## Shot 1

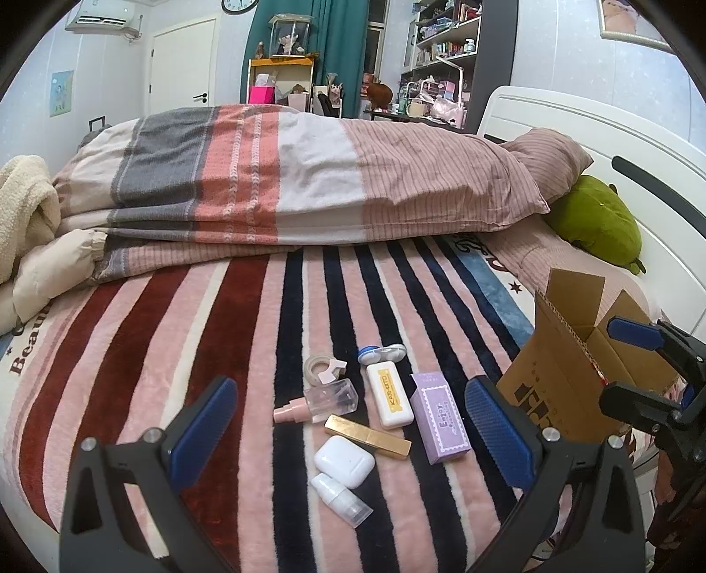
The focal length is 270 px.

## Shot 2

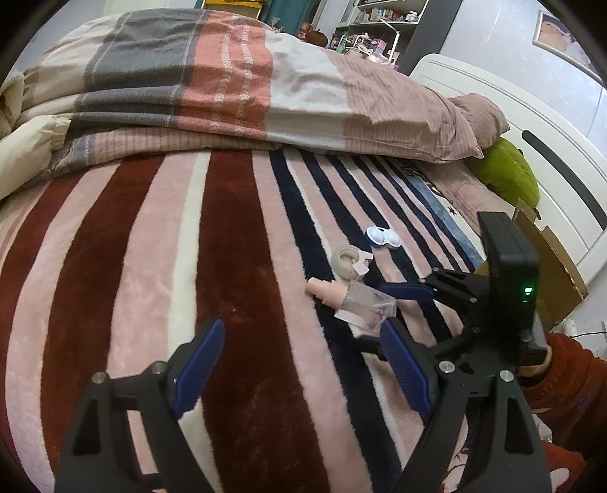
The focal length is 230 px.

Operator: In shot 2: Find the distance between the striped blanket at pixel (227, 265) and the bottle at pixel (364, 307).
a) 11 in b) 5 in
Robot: b
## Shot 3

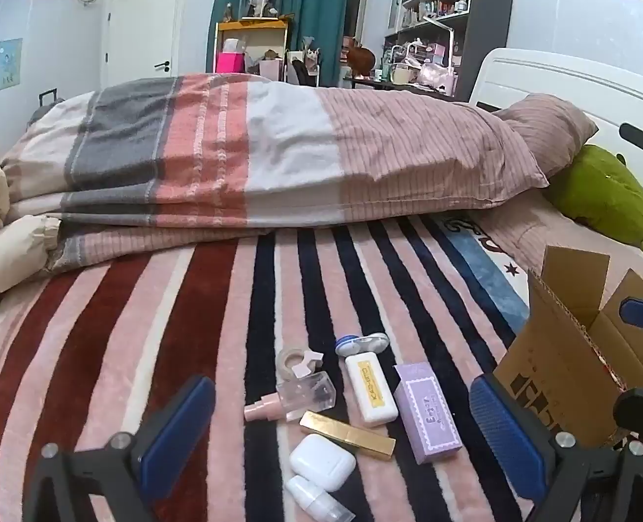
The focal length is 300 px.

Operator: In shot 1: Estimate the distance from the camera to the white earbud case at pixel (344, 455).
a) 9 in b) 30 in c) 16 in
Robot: a
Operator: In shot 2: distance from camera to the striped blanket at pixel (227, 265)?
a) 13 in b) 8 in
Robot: b
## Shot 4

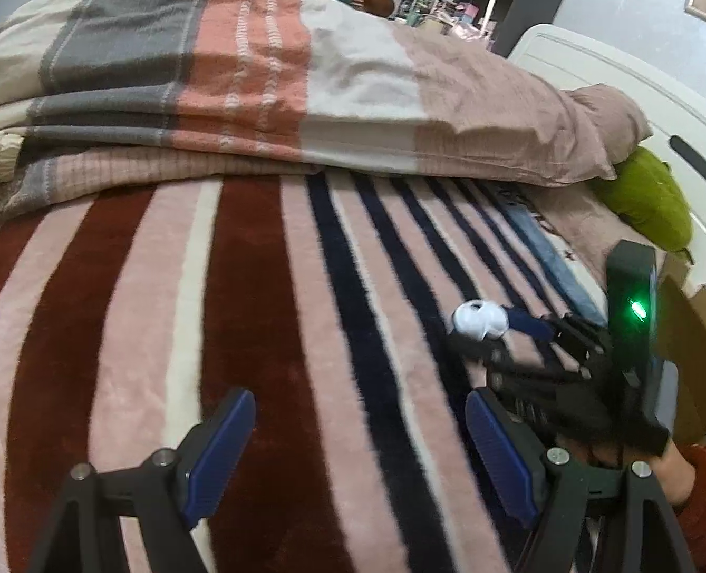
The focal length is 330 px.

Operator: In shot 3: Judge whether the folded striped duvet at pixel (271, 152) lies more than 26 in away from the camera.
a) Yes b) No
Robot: b
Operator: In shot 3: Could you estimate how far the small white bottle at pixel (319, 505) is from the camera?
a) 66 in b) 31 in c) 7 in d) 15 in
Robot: c
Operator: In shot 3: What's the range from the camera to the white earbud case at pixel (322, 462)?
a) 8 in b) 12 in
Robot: a
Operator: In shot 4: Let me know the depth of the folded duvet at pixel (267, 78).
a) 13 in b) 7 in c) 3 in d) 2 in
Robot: a
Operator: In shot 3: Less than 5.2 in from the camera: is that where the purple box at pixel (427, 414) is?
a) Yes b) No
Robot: b
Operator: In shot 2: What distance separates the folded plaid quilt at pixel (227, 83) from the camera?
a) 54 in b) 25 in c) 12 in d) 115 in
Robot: c
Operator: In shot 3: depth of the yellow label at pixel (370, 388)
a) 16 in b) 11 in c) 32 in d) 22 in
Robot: b
